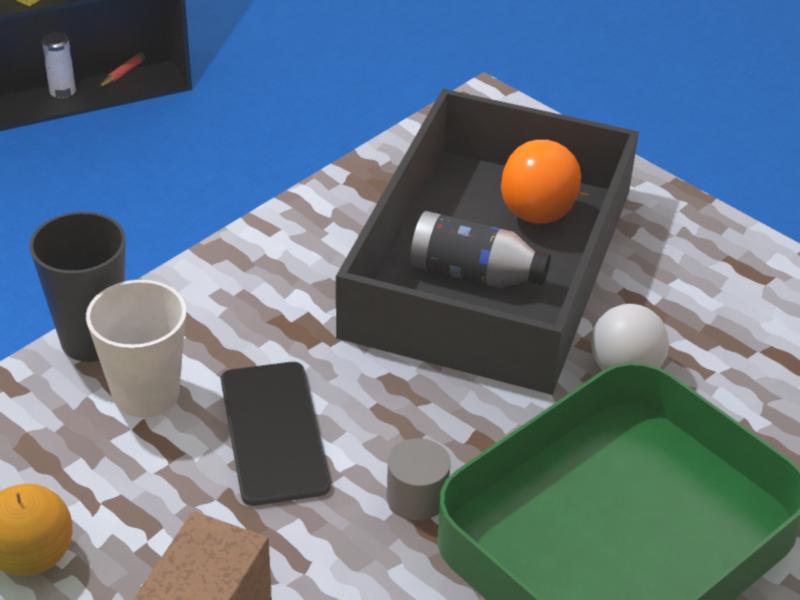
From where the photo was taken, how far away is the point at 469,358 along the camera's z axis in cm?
132.9

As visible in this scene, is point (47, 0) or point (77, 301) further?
point (47, 0)

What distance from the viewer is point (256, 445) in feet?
4.137

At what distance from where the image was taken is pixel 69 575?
117.0 centimetres

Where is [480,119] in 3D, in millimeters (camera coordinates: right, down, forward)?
(80, -180, 1528)

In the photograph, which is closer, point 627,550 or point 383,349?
point 627,550

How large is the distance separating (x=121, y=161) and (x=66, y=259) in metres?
1.778

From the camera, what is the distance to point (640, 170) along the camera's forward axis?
1561 mm

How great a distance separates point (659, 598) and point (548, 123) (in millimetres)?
527

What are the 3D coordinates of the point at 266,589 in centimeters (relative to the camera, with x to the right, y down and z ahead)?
(-9.9, 21.4, 113.3)

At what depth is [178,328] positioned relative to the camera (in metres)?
1.236

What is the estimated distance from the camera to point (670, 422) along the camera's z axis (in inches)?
51.17

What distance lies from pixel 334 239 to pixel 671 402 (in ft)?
1.218

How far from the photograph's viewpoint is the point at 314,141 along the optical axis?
3136mm

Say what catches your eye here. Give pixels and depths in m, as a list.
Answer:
- bottle (476, 252): 1.387 m
- cup (77, 288): 1.266 m

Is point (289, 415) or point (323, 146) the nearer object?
point (289, 415)

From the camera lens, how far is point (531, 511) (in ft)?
4.016

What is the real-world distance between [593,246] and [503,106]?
22.1 centimetres
